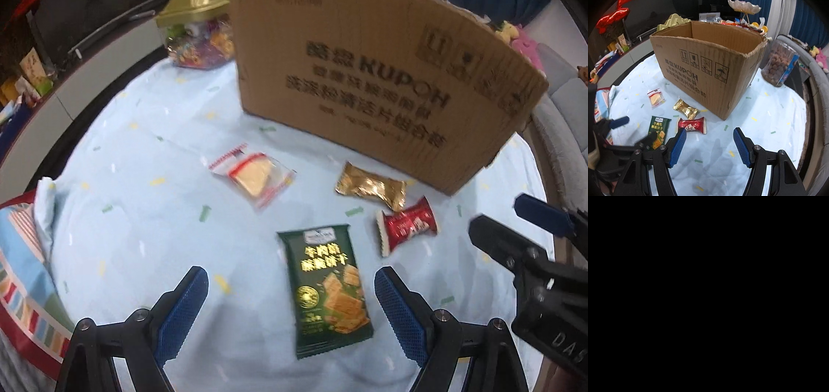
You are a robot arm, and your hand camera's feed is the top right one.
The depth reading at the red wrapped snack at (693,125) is 18 cm.
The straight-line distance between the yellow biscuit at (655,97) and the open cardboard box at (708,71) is 18 cm.
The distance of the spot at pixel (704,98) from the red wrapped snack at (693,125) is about 6 cm.
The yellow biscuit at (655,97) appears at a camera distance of 22 cm.
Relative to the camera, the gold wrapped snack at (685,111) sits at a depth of 20 cm.
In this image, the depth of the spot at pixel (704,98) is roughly 18 cm.
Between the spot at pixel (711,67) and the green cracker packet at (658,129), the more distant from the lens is the green cracker packet at (658,129).
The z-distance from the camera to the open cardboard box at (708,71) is 11 cm.
